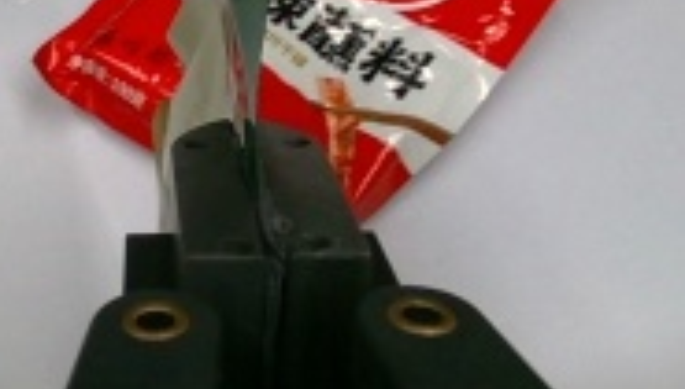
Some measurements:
Q1. Distance from camera: which is greater, point (564,105) or point (335,261)?
A1. point (564,105)

Q2. Which is farther from the spot the photo was taken from, point (512,38) or point (49,83)?
A2. point (512,38)

Q3. distance point (49,83) and point (161,94)
(Unit: cm) Roughly is fine.
A3. 5

Q4. Quick one: depth of point (57,31) (cm)? Roughly is fine.
A4. 31

Q5. Camera-to-point (135,90) range (cm)? Roughly is fine.
A5. 30

Q6. Check whether the distance from the camera to point (161,94) is below 16 centimetres.
A6. No.

Q7. Judging from the image, how far is point (564,105) from point (512,38) (cm)? Roughly is fine.
A7. 4

Q8. If you stretched a string from point (335,261) straight to point (135,90), how long would it be (cm)? Roughly is fine.
A8. 23

